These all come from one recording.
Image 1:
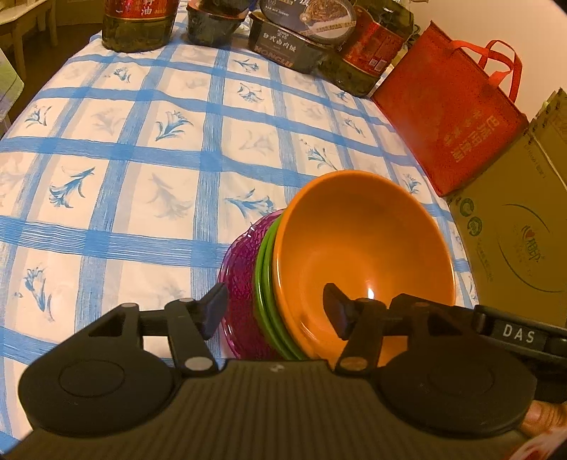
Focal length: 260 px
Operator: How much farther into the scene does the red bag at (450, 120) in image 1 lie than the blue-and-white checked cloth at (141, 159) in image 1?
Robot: 16.6 centimetres
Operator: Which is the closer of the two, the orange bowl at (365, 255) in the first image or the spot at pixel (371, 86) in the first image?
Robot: the orange bowl at (365, 255) in the first image
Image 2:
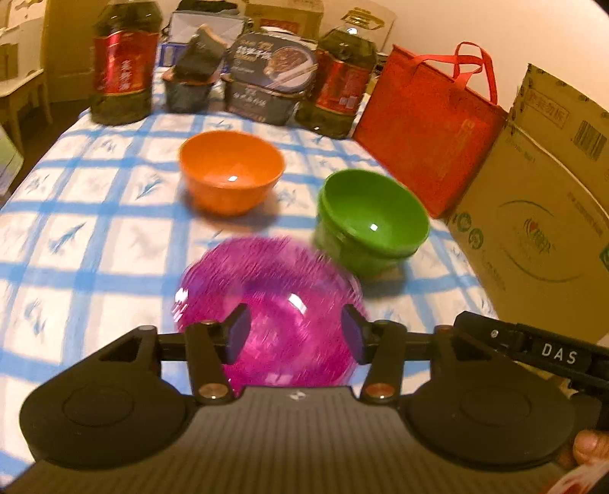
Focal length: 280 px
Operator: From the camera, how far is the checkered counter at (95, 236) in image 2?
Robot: 29.6 centimetres
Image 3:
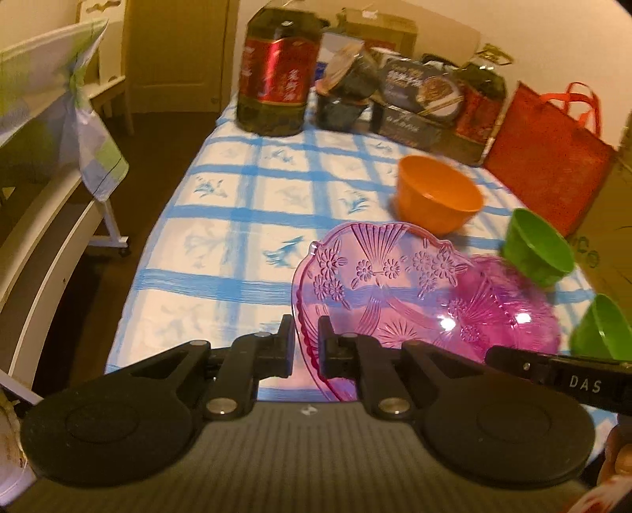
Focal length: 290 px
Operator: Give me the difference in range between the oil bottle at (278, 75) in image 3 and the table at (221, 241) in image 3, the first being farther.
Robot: 14.9 centimetres
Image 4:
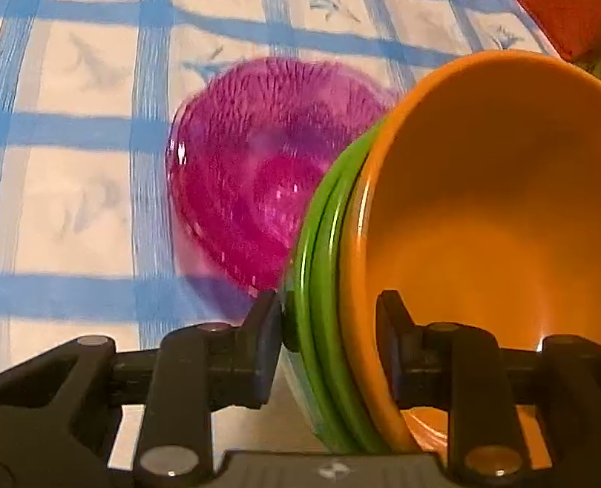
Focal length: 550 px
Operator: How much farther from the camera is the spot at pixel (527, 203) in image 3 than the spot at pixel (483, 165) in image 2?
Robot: 14.1 centimetres
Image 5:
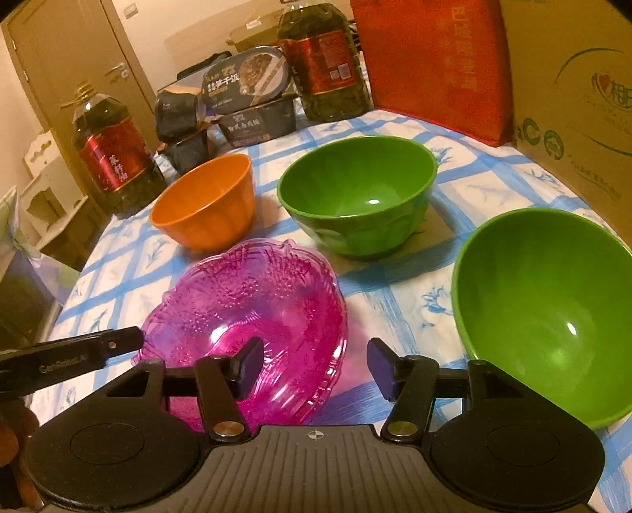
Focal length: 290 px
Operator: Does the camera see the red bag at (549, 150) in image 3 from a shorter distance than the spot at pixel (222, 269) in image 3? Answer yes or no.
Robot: no
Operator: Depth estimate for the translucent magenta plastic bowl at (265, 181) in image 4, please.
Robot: 37.0 centimetres
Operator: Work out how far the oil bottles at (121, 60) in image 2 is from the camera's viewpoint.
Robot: 39.0 centimetres
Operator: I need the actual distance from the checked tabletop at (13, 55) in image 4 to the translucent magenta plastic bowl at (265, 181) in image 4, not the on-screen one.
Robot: 20.8 centimetres
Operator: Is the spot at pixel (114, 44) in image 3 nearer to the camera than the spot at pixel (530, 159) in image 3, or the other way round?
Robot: the spot at pixel (530, 159) in image 3
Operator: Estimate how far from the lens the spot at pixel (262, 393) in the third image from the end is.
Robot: 22.4 centimetres
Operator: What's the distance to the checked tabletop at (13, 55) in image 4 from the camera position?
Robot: 34.7 centimetres
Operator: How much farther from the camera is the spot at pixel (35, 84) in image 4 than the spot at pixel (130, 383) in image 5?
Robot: 27.1 centimetres
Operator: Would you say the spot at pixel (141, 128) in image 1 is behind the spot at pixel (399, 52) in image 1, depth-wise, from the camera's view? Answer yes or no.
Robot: no
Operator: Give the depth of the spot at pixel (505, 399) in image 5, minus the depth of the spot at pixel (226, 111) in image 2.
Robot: -56.4 centimetres
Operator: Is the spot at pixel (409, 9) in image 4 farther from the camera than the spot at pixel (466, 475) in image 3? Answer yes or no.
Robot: yes
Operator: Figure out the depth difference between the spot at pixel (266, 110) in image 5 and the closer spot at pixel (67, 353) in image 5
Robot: 41.9 centimetres
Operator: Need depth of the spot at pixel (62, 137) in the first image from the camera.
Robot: 24.1 centimetres
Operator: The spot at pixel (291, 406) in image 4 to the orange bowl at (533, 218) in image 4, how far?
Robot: 17.4 centimetres
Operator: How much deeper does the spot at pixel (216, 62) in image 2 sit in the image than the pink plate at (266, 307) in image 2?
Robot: 20.1 centimetres
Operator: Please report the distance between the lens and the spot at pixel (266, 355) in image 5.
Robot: 23.5 centimetres
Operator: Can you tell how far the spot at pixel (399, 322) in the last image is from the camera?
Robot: 22.3 centimetres
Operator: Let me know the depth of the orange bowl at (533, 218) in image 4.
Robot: 19.9 centimetres
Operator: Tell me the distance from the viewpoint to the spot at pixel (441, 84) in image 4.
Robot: 15.2 centimetres
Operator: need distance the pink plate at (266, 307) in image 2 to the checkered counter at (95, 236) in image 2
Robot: 23.7 centimetres
